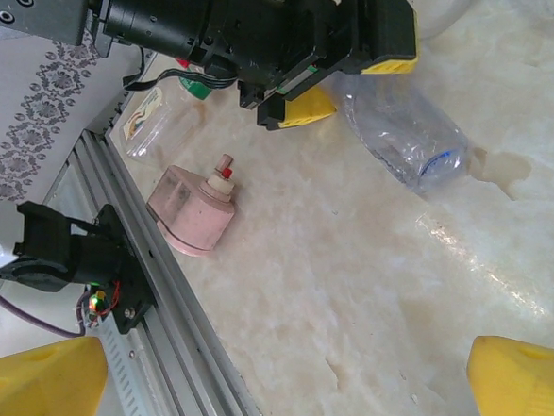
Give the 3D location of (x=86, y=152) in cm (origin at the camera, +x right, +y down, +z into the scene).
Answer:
(-34.3, -10.0, 67.4)

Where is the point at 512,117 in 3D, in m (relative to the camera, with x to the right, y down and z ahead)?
(0.163, -0.063, 0.252)

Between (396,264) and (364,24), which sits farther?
(396,264)

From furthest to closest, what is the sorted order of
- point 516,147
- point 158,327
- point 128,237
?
point 128,237
point 158,327
point 516,147

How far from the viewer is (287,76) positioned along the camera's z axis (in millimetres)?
240

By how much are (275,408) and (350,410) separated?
73mm

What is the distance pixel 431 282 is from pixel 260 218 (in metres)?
0.177

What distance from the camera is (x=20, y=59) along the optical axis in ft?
1.929

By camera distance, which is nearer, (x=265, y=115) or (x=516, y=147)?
(x=516, y=147)

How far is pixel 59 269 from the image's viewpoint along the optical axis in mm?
423

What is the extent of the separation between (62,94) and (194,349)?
0.514m

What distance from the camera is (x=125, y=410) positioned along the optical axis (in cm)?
43.9

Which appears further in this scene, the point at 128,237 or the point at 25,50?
the point at 25,50

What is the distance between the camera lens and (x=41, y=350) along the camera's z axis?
8.3 centimetres

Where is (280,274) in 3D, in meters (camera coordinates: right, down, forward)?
(0.004, 0.061, 0.344)

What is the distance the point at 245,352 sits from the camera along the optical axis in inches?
13.68

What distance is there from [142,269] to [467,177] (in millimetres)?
393

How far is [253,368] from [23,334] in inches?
21.87

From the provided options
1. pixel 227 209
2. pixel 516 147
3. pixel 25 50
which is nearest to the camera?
pixel 516 147

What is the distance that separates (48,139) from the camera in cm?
68.0

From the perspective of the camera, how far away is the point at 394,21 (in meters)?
0.227

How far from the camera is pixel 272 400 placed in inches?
12.49

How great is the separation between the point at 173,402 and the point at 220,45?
35.5 centimetres
